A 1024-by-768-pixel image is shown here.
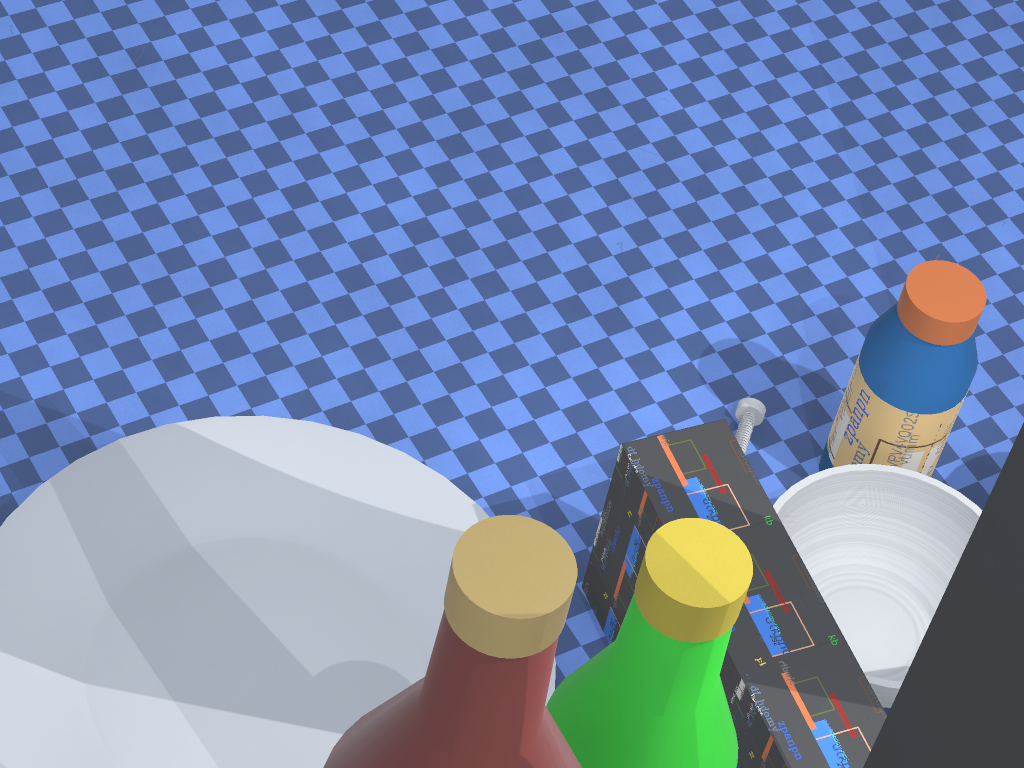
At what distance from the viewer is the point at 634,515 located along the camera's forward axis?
0.93 metres

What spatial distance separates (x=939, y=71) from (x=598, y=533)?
35.0cm

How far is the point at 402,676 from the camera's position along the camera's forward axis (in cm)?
95.2

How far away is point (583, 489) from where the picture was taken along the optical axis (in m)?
1.02

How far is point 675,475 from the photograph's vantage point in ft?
3.01

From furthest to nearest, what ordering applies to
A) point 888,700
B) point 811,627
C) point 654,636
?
point 888,700 → point 811,627 → point 654,636

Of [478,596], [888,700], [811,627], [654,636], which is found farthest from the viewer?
[888,700]

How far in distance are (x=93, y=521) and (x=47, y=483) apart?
0.02m

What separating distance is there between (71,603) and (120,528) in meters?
0.04

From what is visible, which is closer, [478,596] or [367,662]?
[478,596]

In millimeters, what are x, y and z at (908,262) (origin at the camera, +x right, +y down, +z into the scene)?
(169, -52, 1122)

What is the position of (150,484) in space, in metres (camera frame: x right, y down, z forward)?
(-0.134, 0.037, 0.978)

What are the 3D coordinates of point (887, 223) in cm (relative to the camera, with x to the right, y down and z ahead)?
(16.2, -6.9, 113.5)

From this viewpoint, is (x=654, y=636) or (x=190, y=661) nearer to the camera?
(x=654, y=636)

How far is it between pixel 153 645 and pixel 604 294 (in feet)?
0.84

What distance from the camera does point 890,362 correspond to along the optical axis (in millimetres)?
971

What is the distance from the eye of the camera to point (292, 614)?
3.156 feet

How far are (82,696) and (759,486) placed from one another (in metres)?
0.25

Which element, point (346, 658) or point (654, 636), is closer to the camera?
point (654, 636)

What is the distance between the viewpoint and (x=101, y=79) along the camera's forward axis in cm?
112.5

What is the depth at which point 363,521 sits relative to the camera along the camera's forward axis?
98.5cm

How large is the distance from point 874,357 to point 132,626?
11.42 inches

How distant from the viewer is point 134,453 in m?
0.98
